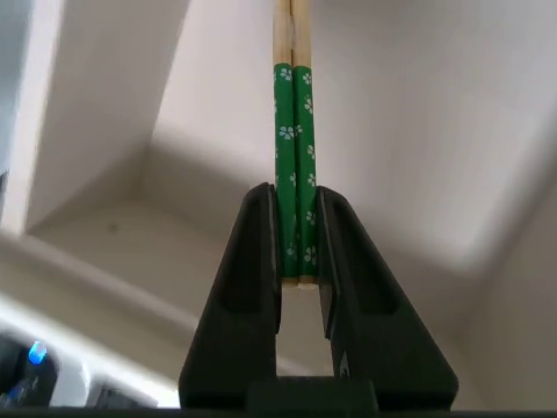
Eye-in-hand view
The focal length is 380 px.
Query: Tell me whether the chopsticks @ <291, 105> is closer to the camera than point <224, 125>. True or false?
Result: True.
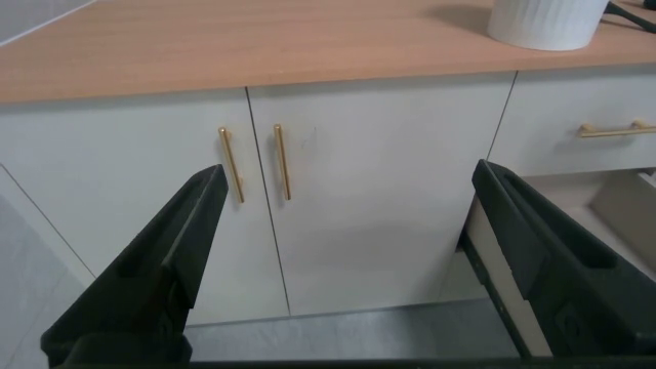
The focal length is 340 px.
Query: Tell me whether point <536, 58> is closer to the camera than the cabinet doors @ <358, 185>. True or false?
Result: True.
